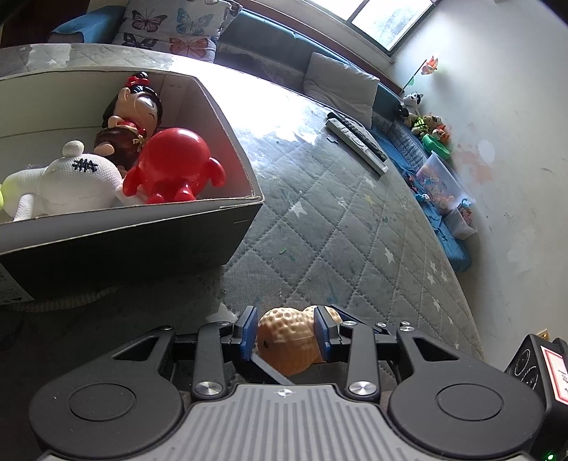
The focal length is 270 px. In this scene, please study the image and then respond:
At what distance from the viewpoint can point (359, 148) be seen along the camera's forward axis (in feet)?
1.556

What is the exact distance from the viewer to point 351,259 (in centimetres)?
28.5

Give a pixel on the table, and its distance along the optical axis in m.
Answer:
(337, 220), 0.312 m

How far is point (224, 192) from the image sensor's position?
0.173 metres

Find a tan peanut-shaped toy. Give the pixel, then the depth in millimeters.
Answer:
[288,340], 140 millimeters

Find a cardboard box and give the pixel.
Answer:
[227, 121]

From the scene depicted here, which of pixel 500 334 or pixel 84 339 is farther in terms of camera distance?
pixel 500 334

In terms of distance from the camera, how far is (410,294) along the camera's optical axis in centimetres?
31.0

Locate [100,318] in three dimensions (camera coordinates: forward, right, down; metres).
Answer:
(0.129, -0.114, 0.042)

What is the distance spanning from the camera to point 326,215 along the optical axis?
0.305m

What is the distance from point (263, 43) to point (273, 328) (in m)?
1.802

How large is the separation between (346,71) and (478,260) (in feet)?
5.297

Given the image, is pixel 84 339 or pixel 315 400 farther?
pixel 84 339

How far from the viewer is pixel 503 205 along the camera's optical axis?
135.1cm

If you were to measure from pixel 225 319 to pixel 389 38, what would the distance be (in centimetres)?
313.2

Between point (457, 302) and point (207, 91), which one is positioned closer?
point (207, 91)

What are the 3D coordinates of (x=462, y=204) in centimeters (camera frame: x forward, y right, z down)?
(144.8, 115.1, -29.7)

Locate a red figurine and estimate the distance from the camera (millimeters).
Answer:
[174,163], 131 millimeters

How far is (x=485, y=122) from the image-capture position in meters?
1.410

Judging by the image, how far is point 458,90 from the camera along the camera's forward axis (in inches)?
61.51

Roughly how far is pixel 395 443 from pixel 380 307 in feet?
0.790
